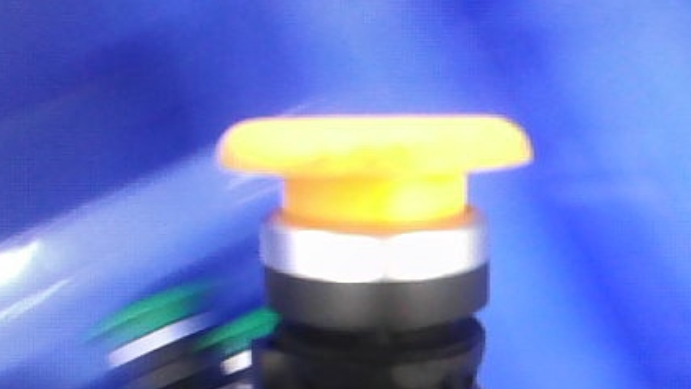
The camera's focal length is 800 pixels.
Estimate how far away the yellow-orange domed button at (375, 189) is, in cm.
9.0
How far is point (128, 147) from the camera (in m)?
0.31
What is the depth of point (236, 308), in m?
0.31
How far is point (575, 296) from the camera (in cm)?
34.9
